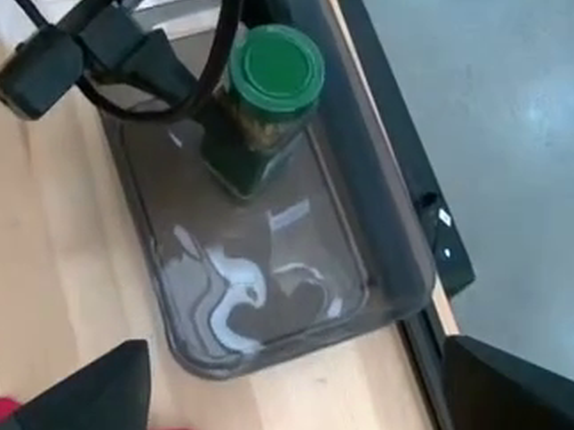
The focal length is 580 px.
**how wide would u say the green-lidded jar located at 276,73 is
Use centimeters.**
Roughly 4.4 cm.

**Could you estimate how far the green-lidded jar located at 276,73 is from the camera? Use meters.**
Roughly 0.270 m.

